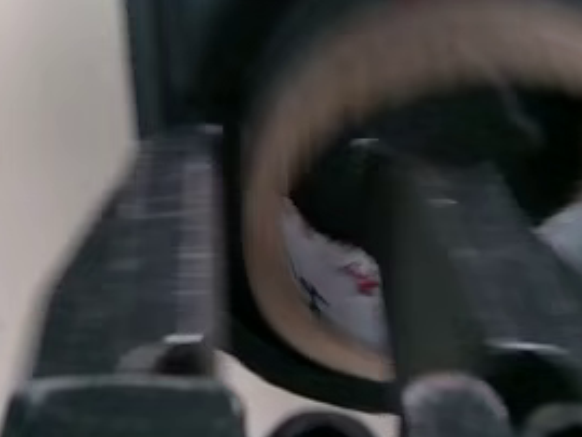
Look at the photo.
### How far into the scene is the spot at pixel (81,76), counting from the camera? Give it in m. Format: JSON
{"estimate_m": 0.139}

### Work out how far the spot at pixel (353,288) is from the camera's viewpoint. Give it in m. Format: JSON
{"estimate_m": 0.107}

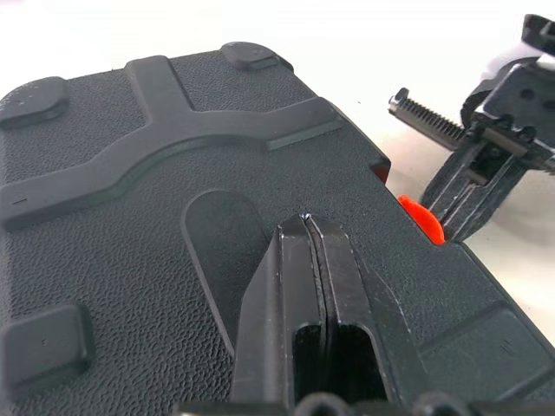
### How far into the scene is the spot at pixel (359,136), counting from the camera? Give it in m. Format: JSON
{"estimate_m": 0.138}

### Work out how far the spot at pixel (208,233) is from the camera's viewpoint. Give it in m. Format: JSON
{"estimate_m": 0.101}

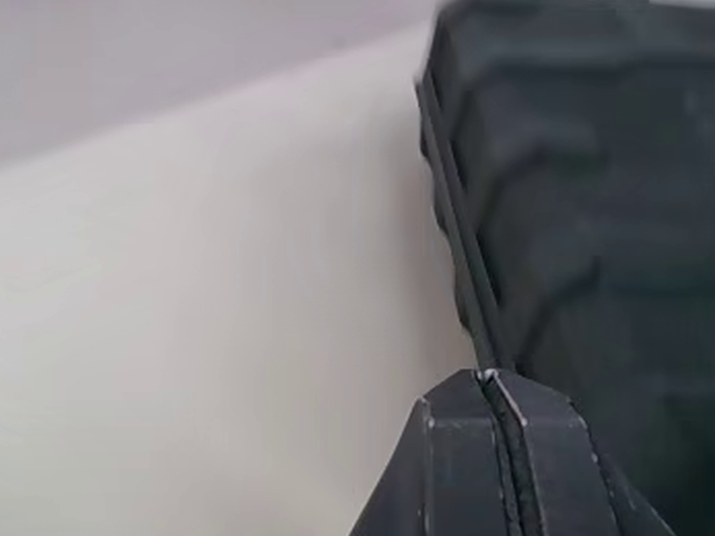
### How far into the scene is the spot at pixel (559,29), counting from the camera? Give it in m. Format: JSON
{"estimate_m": 0.251}

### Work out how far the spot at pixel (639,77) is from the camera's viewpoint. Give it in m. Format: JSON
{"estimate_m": 0.229}

